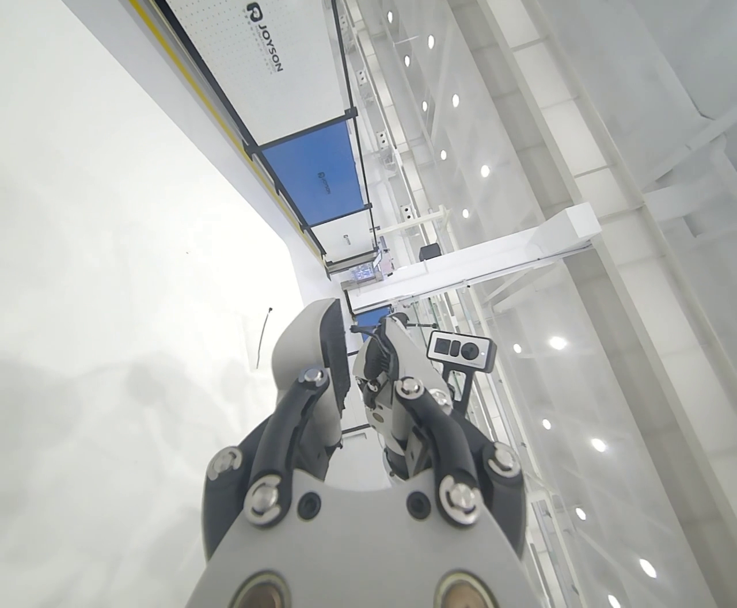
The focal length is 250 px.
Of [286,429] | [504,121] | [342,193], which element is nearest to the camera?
[286,429]

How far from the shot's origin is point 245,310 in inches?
16.97

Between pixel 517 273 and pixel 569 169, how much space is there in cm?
141.7

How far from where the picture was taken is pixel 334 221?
2225mm

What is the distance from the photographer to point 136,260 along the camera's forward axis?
246 millimetres

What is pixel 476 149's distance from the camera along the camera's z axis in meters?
3.78

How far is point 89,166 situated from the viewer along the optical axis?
0.720ft

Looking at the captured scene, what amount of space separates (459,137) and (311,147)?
3.56m

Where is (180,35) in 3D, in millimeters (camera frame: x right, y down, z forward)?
(-696, -1062, 1009)

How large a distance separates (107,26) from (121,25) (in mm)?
76

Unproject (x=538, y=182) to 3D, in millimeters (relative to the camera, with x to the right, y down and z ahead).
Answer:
(2167, -1491, 3090)

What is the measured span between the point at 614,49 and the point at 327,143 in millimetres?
3055

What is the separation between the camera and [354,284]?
345.1 cm

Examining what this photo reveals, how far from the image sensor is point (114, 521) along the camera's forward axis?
18.0 cm

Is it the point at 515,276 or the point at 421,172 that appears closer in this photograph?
the point at 515,276

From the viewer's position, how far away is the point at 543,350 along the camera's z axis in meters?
3.61

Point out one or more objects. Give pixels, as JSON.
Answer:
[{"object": "zip tie", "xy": [261, 338]}]

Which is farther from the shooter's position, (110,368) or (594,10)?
(594,10)
